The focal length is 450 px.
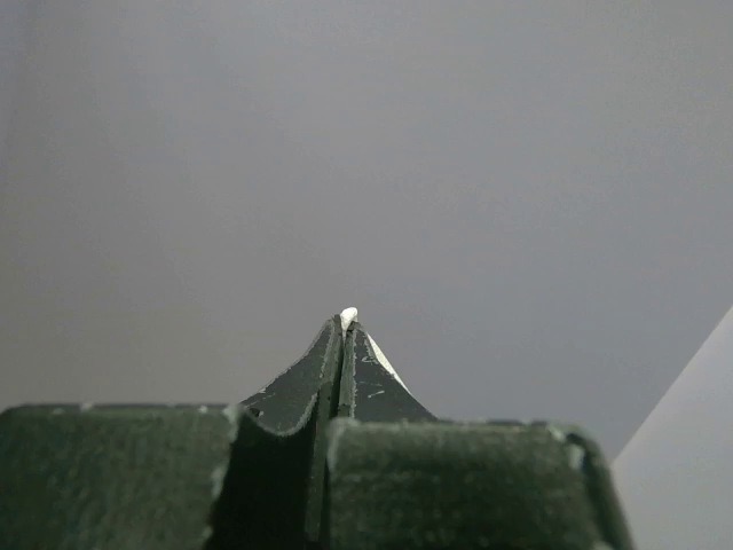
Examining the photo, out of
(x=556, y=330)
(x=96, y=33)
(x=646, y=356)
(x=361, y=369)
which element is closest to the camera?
(x=361, y=369)

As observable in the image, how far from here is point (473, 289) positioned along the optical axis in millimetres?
738

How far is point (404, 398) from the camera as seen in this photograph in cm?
8.5

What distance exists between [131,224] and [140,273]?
0.235 feet

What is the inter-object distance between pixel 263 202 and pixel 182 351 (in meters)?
0.265

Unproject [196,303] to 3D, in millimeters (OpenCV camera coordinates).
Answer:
(-248, 37, 658)

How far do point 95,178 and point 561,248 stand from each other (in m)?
0.694

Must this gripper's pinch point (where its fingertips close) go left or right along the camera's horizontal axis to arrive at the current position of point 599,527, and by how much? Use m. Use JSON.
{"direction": "right", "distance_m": 0.021}

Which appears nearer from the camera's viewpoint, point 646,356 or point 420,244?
point 420,244

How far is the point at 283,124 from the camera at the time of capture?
586mm

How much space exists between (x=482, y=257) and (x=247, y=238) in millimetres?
364

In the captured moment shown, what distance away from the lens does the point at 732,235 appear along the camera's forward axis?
0.790 metres

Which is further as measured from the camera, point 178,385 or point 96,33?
point 178,385

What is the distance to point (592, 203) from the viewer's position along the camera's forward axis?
0.713 metres

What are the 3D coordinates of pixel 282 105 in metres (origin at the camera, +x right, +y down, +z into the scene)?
(-0.107, -0.222, 0.577)

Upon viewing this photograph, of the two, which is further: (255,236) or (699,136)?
(699,136)

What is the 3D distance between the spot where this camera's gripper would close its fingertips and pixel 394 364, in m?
0.635

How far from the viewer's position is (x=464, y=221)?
0.686m

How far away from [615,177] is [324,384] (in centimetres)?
75.2

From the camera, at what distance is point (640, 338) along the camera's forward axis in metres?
0.852

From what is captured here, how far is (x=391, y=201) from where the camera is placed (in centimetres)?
65.3

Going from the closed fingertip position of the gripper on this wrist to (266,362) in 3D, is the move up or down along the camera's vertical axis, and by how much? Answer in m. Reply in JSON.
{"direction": "down", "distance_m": 0.118}

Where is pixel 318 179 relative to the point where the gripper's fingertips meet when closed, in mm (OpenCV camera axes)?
(-58, -154, 472)

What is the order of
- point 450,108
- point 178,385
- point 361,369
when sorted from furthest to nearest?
1. point 178,385
2. point 450,108
3. point 361,369

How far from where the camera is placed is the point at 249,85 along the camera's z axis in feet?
1.839

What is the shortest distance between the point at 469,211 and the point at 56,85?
0.559 meters

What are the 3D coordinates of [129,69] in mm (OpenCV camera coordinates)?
(-281, -249, 530)
